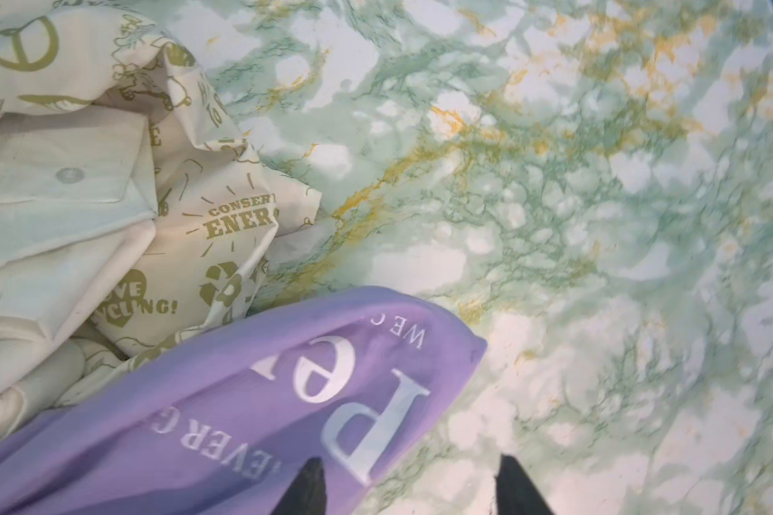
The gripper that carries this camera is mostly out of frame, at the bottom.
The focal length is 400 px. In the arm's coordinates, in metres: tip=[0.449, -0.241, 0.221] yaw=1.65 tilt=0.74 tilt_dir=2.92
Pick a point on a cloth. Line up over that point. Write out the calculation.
Cloth: at (183, 441)
Spot straight below the gripper: (336, 401)
Gap right in the image ≈ -0.076 m
Gap up in the image ≈ -0.014 m
Image right, in the arm's axes = (cos(yaw), sin(yaw)) = (cos(1.65), sin(1.65)) = (-0.079, 0.997)
Image up, in the arm's axes = (-sin(yaw), cos(yaw)) = (-0.997, -0.079)
Move = gap right · image right + gap up · image up = -0.076 · (-0.079, 0.997) + (-0.014) · (-0.997, -0.079) = (0.020, -0.075) m
New position = tip + move = (0.449, -0.241) + (0.020, -0.075) = (0.469, -0.316) m
Distance to move = √(0.020² + (-0.075)²) = 0.078 m
Lined up before the move (within 0.02 m)? 0.078 ≥ 0.02, so no
